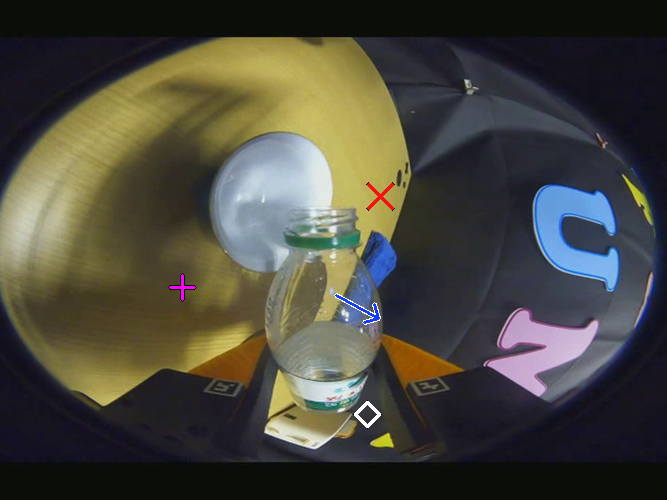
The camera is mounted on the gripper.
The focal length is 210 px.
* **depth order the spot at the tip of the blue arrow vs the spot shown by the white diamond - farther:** the spot shown by the white diamond
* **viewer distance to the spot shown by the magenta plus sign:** 0.098 meters
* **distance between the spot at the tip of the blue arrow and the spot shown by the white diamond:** 0.479 meters
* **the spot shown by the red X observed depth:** 0.398 meters
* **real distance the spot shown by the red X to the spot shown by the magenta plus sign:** 0.381 meters
